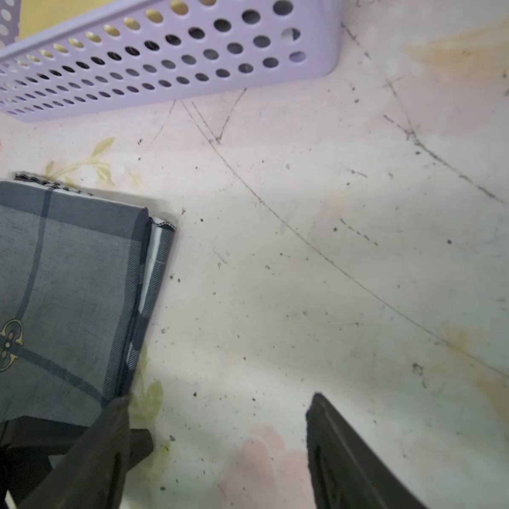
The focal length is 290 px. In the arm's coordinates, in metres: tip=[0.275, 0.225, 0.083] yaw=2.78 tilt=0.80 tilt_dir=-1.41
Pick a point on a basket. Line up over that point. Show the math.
Basket: pixel (135, 54)
Spot straight below the gripper: (275, 375)
Gap right in the picture ≈ -0.063 m
Gap up in the picture ≈ 0.172 m
Picture right, in the arm's axes = (cos(yaw), sin(yaw)) = (cos(2.78), sin(2.78)) = (-0.935, 0.354)
Picture up, in the arm's axes = (-sin(yaw), cos(yaw)) = (-0.354, -0.935)
Move = gap right · picture right + gap up · picture up = -0.063 · (-0.935, 0.354) + 0.172 · (-0.354, -0.935) = (-0.002, -0.183) m
Target = tip + move = (0.275, 0.225) + (-0.002, -0.183) = (0.273, 0.042) m
Distance to move = √((-0.002)² + (-0.183)²) = 0.183 m
Lined up to begin with (within 0.02 m)? 0.183 ≥ 0.02, so no
